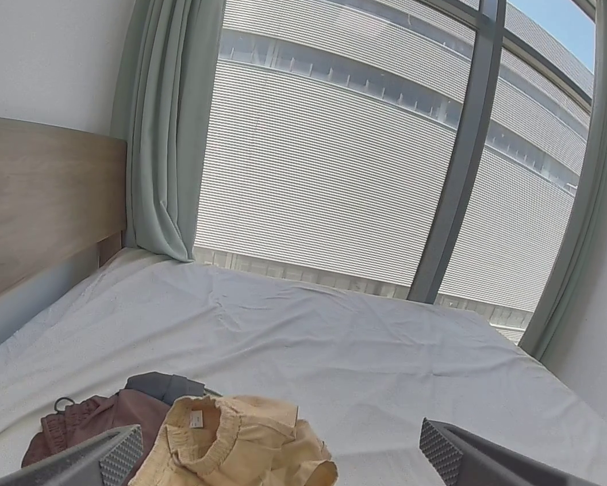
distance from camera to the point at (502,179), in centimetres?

Approximately 156.1 cm.

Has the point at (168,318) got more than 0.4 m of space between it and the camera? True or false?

True.

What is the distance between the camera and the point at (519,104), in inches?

Approximately 59.3 in.

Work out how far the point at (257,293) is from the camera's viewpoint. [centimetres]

Approximately 114.1 cm.

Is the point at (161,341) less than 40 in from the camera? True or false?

True.

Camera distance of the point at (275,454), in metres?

Approximately 0.366 m.

